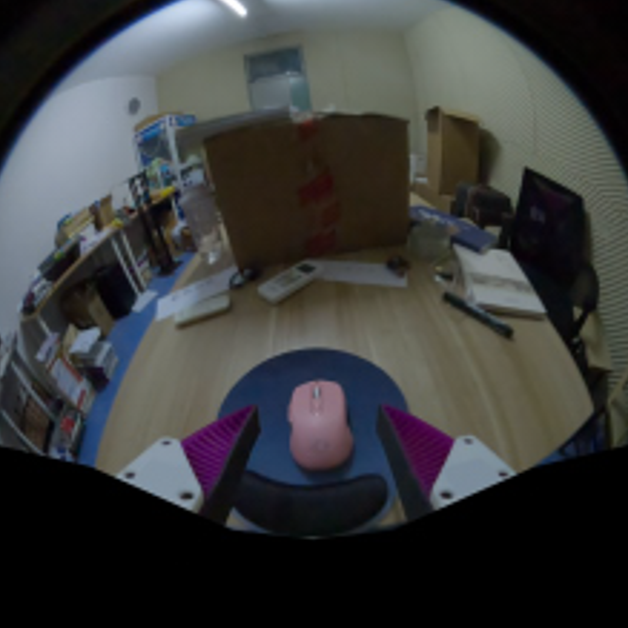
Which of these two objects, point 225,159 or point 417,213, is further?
point 417,213

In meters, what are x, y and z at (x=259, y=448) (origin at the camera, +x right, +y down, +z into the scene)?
(-0.060, 0.149, 0.245)

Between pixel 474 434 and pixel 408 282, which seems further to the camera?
pixel 408 282

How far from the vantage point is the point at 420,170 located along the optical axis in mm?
2828

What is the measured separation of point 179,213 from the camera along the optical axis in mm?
2671

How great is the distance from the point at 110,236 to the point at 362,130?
2.271 m

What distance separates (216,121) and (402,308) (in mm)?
519

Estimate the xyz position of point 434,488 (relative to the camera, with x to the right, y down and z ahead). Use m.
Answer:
(0.043, 0.062, 0.064)

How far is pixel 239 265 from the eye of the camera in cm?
54.9

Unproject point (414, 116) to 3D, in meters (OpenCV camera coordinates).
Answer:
(1.484, -2.907, 2.563)

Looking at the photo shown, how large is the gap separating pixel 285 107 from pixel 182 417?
0.603 metres

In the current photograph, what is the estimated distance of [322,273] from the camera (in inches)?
19.82

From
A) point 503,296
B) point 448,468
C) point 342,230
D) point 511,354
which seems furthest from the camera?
point 342,230

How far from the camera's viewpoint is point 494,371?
0.904ft

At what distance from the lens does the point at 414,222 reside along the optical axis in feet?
1.973

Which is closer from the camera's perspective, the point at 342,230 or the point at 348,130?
the point at 348,130

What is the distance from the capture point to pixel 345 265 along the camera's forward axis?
1.716ft

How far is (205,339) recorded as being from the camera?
1.315 feet

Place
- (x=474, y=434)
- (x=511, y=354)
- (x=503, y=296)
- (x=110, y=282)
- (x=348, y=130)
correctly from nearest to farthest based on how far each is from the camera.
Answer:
(x=474, y=434), (x=511, y=354), (x=503, y=296), (x=348, y=130), (x=110, y=282)

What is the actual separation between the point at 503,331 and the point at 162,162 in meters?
3.707

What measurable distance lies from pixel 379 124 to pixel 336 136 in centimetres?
9.8

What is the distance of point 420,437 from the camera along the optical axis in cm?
10.6

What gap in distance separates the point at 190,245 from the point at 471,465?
3116 mm
